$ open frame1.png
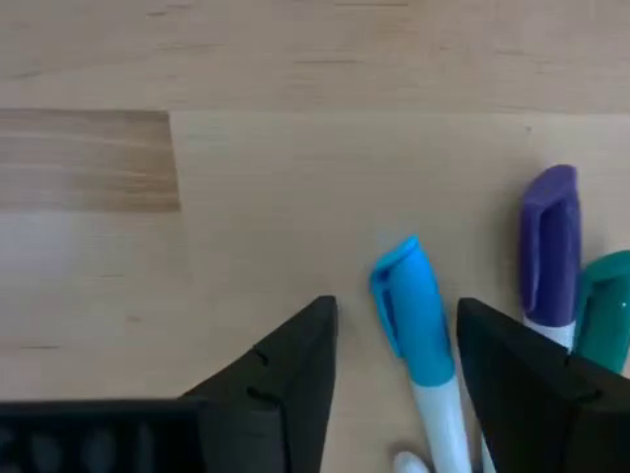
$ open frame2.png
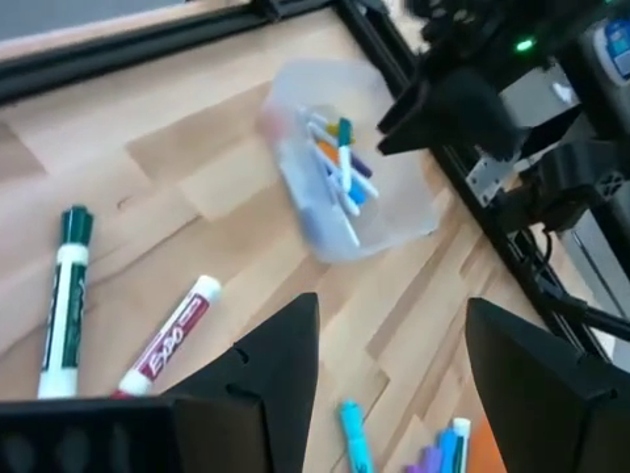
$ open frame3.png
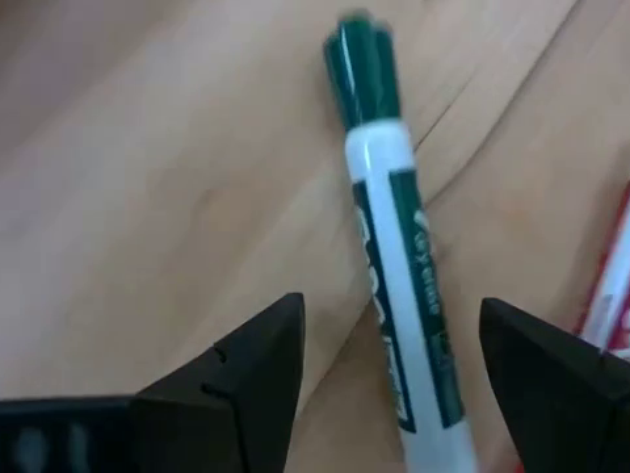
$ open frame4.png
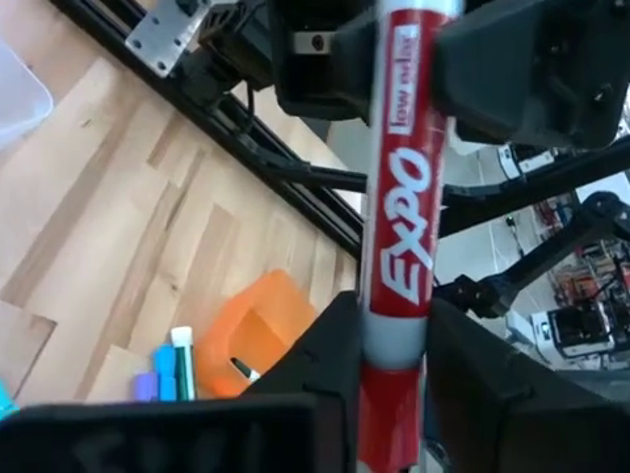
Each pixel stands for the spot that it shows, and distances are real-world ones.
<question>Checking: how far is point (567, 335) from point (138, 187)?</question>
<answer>My estimate is 476.2 cm.</answer>
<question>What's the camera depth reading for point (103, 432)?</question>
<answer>The camera is 3.8 cm from point (103, 432).</answer>
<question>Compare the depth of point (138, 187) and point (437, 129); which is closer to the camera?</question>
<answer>Going with point (437, 129).</answer>
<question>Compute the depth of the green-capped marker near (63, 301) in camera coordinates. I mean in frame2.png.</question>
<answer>That's 27.1 cm.</answer>
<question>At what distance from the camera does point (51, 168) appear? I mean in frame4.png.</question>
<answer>38.6 cm from the camera.</answer>
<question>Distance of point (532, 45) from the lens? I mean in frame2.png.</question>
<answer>It's 28.4 cm away.</answer>
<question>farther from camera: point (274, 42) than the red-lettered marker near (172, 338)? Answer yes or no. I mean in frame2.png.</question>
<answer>yes</answer>
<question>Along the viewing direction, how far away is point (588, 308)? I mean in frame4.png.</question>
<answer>Looks like 413.6 cm.</answer>
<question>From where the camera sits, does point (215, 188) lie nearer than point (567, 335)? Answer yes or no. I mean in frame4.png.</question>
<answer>yes</answer>
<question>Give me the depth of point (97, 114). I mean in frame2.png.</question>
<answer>The camera is 33.3 cm from point (97, 114).</answer>
